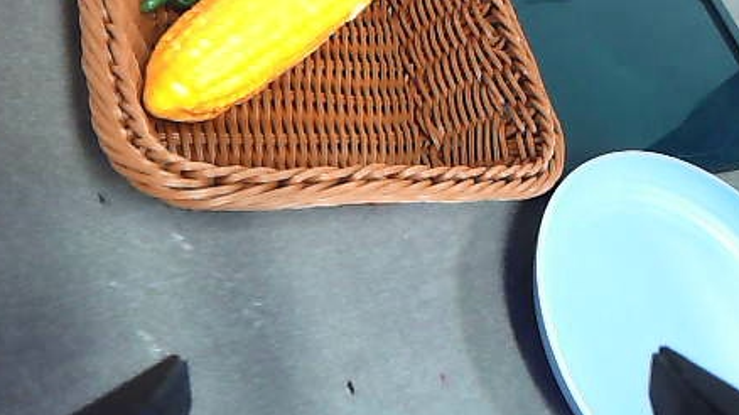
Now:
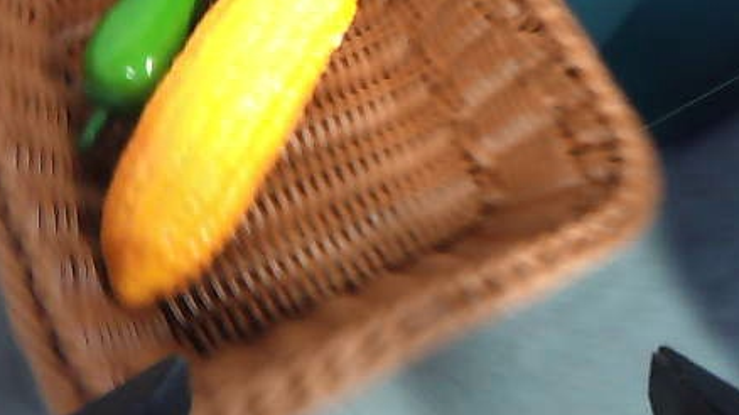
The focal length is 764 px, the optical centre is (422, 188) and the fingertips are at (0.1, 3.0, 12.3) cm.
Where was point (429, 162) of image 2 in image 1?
[394, 126]
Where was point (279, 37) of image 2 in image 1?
out of view
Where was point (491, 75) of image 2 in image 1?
[458, 76]
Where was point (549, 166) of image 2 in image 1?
[485, 149]
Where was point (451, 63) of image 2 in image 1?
[428, 65]
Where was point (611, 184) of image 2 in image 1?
[534, 157]
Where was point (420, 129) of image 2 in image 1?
[393, 102]
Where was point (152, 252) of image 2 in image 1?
[184, 82]
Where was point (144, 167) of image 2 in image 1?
[192, 29]
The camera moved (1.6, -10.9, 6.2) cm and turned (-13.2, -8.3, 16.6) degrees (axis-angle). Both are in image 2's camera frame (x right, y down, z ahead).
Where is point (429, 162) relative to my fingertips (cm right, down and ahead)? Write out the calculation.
Match in image 1: (394, 126)
Lens distortion: small
Corrected for the turn = (394, 126) rotated by (13.2, 8.3, -16.6) degrees = (461, -61)
Shift in y = -61 - 162 = -223 px
Pixels from centre = -61 - 188 = -249 px
Depth = (focal length * move down - pixels from centre * move ahead) / shift = (764 * (-10.9) - (-249) * 6.2) / (-223) = (-8327.6 - (-1543.8)) / (-223) = -6783.8 / (-223) = 30.4 cm
Right of the camera = (x - centre x) * depth / focal length = (429 - 422) * 30.4 / 764 = 0.3 cm
Down from the camera = (y - centre y) * depth / focal length = (162 - 188) * 30.4 / 764 = -1.0 cm
From the fingertips = (right, down, depth) - fingertips = (0.3, -1.0, 30.4) - (0.1, 3.0, 12.3) = (0.2, -4.0, 18.1) cm
Is that point where the fingertips would close? no
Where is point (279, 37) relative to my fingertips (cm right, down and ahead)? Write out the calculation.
Match in image 1: out of view, so can't triangulate
Depth: about 26.1 cm
Right of the camera = (x - centre x) * depth / focal length = (279 - 422) * 26.1 / 764 = -4.9 cm
Down from the camera = (y - centre y) * depth / focal length = (37 - 188) * 26.1 / 764 = -5.2 cm
From the fingertips = (right, down, depth) - fingertips = (-4.9, -5.2, 26.1) - (0.1, 3.0, 12.3) = (-5.0, -8.2, 13.8) cm
Is that point where the fingertips would close? no
